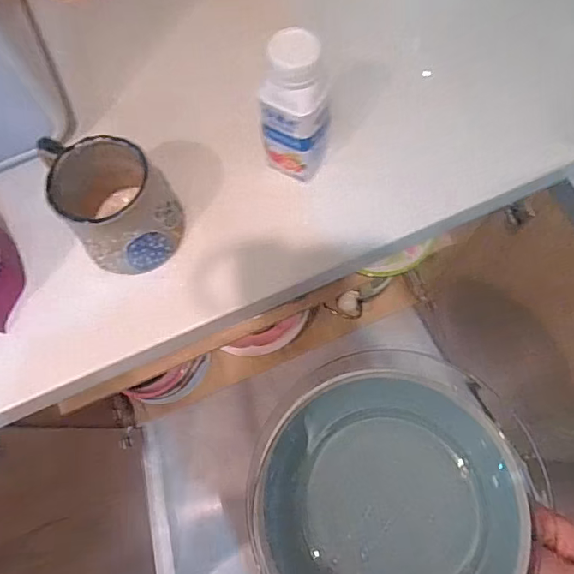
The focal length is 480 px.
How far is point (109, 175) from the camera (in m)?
0.362
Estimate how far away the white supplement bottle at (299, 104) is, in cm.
39.7
